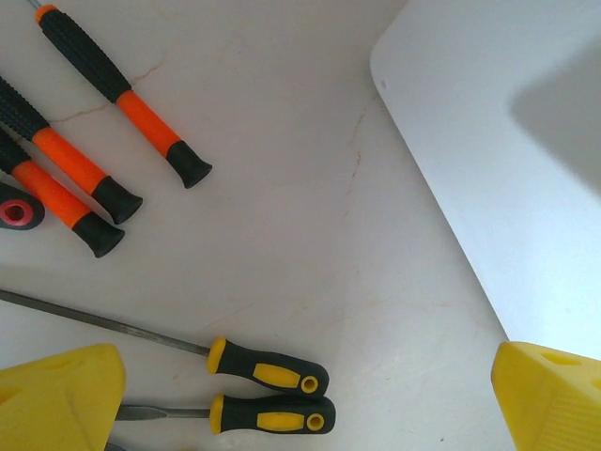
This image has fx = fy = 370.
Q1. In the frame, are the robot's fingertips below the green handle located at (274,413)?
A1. no

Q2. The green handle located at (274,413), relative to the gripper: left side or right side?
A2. left

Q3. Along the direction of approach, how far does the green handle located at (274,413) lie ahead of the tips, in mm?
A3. 50 millimeters

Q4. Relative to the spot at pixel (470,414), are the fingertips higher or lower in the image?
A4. higher

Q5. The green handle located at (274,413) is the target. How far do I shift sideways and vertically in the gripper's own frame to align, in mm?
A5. left 15 millimeters, down 86 millimeters

